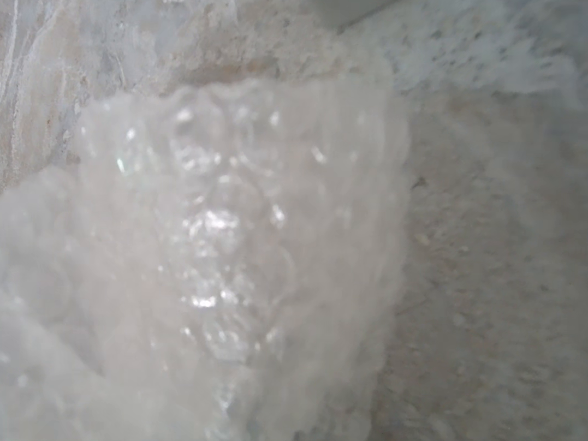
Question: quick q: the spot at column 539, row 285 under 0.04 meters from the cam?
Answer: Nope

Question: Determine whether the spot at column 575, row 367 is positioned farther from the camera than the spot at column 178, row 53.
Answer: Nope

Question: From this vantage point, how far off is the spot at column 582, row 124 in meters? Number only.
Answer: 0.089

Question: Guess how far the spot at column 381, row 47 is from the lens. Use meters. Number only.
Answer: 0.107

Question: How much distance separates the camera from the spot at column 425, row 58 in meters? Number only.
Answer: 0.102

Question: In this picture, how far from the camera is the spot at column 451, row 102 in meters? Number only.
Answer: 0.099

